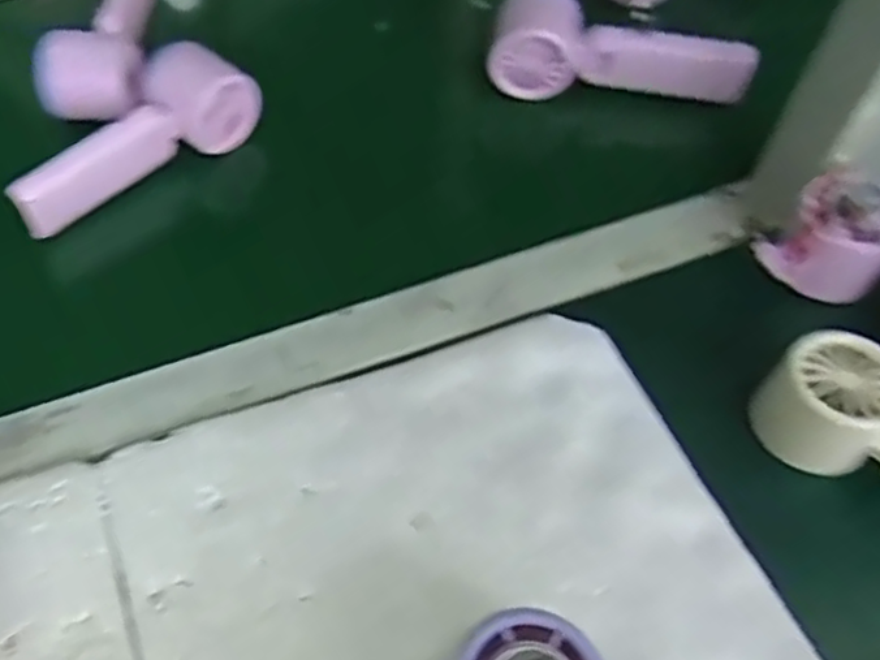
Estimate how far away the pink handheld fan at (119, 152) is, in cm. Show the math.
Endpoints: (35, 239), (230, 64)
Real span ≈ 16.7 cm
Apparent span = √((230 - 35)² + (239 - 64)²) = 262 px
Focal length ≈ 830 px
Depth = focal length · real span / apparent span = 830 · 16.7 / 262 = 52.9 cm
